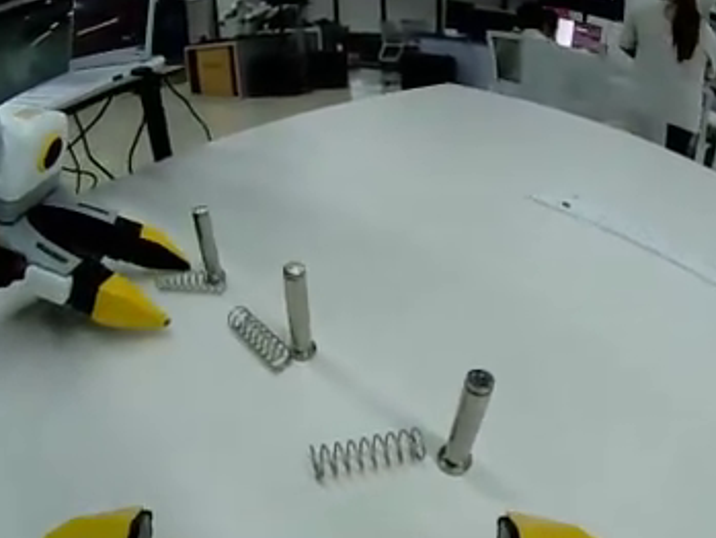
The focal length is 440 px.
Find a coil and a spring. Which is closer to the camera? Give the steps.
Coil: at (202, 282), depth ≈ 31.4 cm
Spring: at (396, 446), depth ≈ 20.1 cm
Compare the depths: 20.1 < 31.4
Answer: spring
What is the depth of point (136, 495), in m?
0.188
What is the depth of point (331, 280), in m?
0.310
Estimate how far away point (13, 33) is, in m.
3.450
